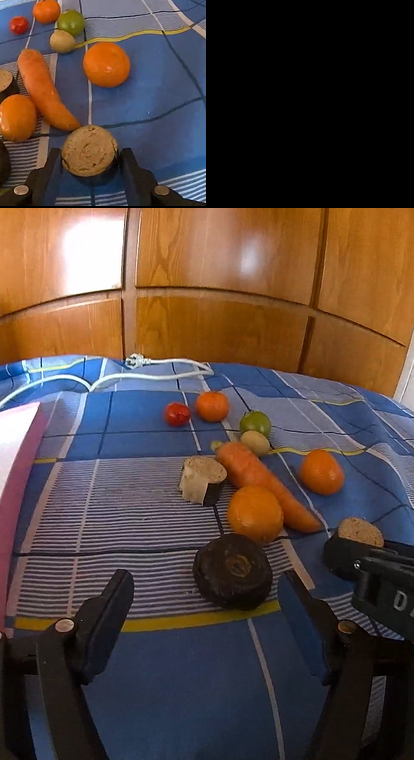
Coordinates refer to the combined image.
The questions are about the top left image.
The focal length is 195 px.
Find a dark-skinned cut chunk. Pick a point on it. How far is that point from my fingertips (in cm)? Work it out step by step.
Where the fingertips would meet: pixel (92, 154), depth ≈ 12.9 cm
Dark-skinned cut chunk: pixel (89, 155), depth ≈ 11.0 cm
Ahead = object depth - fingertip depth = 11.0 - 12.9 = -1.9 cm
Right of the fingertips ≈ -0.2 cm
Down from the fingertips ≈ -0.5 cm
Distance = √(ahead² + right² + down²) = √((-1.9)² + (-0.2)² + (-0.5)²) = 2.0 cm
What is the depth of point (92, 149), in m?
0.112
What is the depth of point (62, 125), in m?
0.148
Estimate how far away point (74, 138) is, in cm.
11.8
